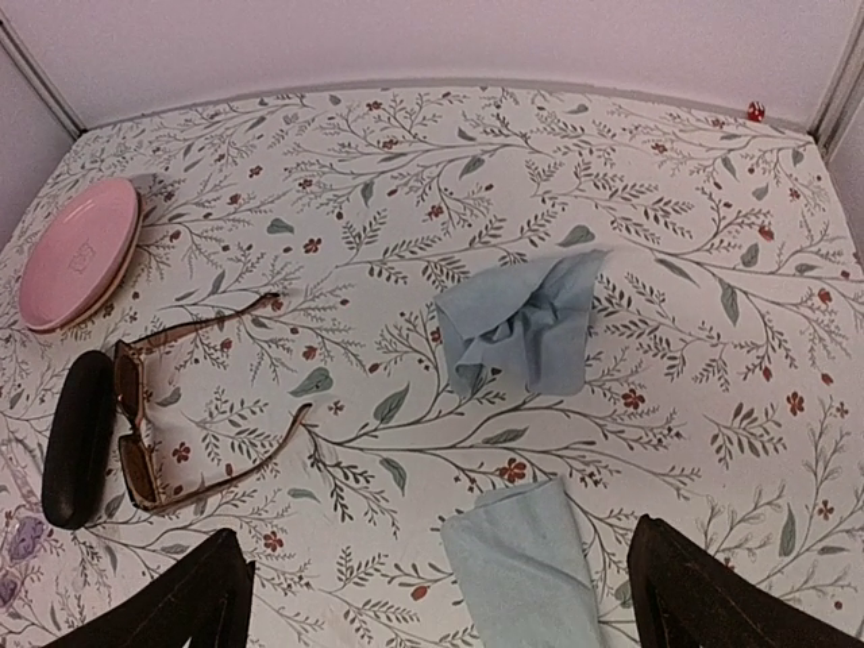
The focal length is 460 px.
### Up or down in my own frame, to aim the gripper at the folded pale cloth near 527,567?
down

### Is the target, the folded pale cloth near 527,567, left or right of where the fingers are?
right

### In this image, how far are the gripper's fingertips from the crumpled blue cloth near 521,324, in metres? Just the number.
0.215

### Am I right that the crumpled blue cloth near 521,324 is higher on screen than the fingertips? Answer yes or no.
yes

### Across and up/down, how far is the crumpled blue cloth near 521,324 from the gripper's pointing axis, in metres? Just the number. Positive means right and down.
0.056, 0.040

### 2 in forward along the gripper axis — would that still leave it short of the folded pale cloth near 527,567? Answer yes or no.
yes

